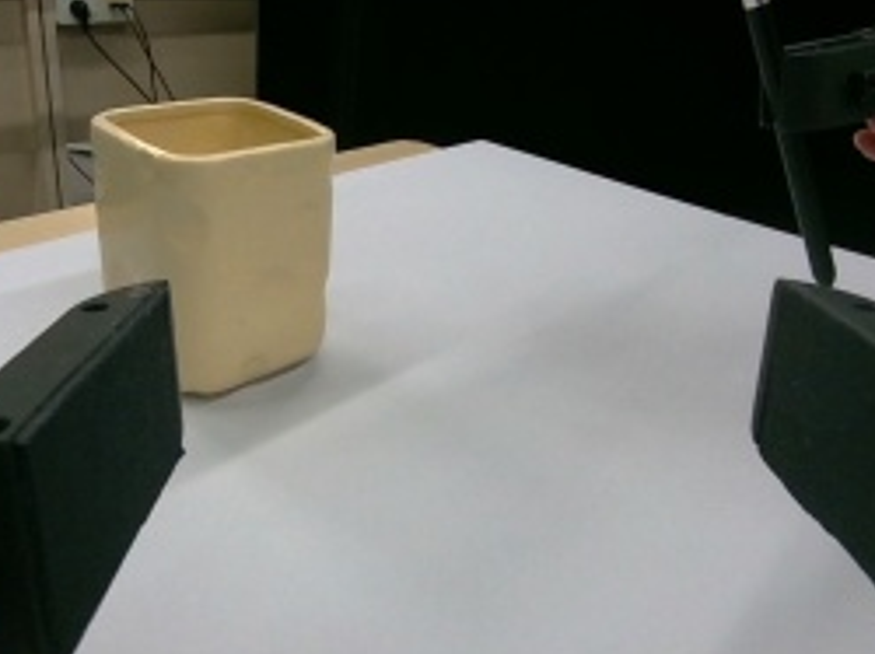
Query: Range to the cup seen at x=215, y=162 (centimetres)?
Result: Roughly 27.9 centimetres from the viewpoint.
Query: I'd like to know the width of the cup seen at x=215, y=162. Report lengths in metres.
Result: Looks like 0.094 metres.
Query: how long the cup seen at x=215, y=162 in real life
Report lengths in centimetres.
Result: About 13.8 centimetres.
